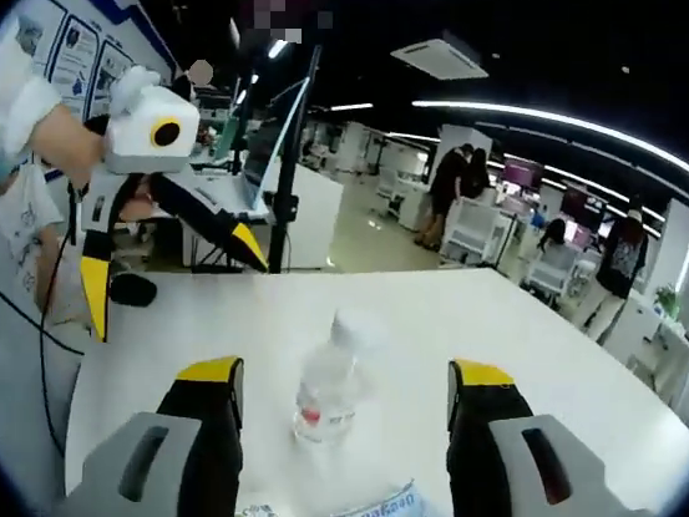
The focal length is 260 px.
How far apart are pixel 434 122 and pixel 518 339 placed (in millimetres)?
5800

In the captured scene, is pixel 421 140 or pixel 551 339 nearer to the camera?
pixel 551 339

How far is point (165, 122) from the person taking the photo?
139mm

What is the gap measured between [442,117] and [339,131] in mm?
2343

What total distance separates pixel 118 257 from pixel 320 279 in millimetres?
1877

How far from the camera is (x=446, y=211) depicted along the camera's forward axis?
3190 millimetres

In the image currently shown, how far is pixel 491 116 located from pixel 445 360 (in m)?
5.556

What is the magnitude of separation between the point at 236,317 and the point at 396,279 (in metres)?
0.423

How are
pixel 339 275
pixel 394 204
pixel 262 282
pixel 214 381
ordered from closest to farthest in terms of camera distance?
pixel 214 381
pixel 262 282
pixel 339 275
pixel 394 204

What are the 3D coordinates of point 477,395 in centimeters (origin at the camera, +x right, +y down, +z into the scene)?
(4.4, 4.6, 7.1)

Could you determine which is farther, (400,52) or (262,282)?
(400,52)

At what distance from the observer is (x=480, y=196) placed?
9.389 feet

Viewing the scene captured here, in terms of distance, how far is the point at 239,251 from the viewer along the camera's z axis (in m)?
0.223

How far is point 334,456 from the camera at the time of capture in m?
0.226

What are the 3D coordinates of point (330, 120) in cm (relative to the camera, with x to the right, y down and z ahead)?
(-28.5, -291.0, 500.4)

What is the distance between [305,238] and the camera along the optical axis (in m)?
2.104

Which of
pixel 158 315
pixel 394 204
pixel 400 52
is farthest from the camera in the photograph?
pixel 394 204

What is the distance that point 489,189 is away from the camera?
2.826 metres

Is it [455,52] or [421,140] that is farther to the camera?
[421,140]

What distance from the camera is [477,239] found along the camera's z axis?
265.8 cm

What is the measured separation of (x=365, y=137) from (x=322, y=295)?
17.193 feet

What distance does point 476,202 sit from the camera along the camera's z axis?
2.570 m

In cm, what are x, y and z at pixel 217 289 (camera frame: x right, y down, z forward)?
(-23.8, 6.0, 45.1)
